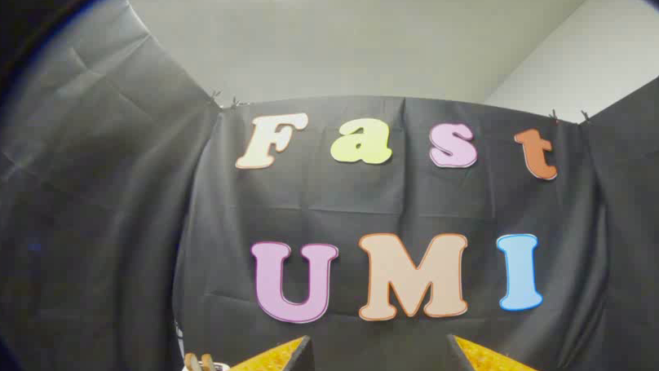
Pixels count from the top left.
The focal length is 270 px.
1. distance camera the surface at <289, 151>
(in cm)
around 105.8 centimeters
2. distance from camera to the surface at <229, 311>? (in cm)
around 75.8 centimeters
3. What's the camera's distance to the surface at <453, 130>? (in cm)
around 100.5 centimeters
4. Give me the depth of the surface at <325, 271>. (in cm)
around 78.5 centimeters
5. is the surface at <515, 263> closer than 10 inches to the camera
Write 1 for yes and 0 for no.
0
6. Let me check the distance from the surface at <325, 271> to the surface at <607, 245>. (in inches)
around 43.3 inches
